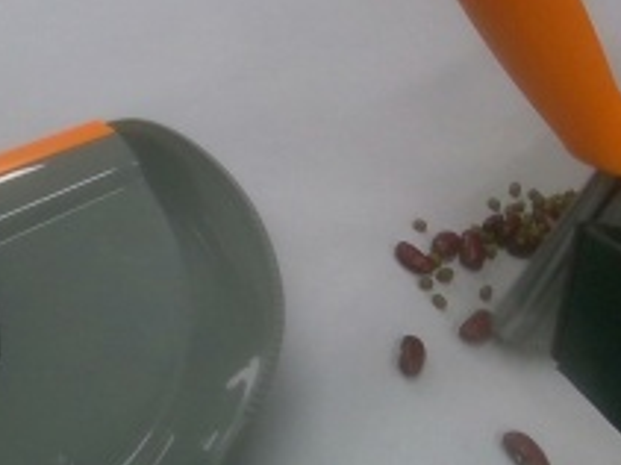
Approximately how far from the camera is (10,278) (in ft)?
0.622

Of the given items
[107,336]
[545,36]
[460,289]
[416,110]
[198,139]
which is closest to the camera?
[545,36]

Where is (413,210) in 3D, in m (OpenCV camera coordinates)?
(0.039, -0.009, 0.258)

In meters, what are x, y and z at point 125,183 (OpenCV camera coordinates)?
(-0.068, -0.018, 0.227)

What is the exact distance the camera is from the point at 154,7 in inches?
12.94

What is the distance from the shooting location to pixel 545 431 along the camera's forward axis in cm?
20.1

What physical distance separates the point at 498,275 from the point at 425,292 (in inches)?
1.27

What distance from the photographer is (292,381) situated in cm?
19.1

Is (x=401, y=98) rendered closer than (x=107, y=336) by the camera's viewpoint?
No

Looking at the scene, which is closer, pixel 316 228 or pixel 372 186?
pixel 316 228

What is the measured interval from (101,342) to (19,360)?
24 millimetres

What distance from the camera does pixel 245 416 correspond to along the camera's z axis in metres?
0.176

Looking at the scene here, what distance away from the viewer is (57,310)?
187 millimetres

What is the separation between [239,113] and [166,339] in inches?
4.87

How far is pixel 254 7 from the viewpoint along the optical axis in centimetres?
35.0

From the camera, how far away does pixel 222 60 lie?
30.5 cm

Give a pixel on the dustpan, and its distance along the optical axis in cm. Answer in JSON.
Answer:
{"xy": [130, 342], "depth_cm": 18.6}
